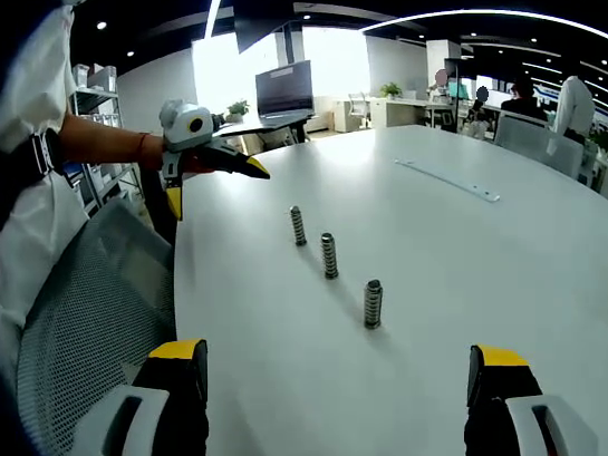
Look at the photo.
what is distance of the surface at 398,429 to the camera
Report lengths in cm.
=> 12.0 centimetres
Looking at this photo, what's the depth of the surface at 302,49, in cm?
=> 353.7 centimetres
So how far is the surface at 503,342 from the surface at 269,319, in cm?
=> 24.7 centimetres
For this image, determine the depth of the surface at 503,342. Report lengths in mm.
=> 149 millimetres
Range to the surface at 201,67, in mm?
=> 3044 millimetres
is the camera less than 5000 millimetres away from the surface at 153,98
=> Yes
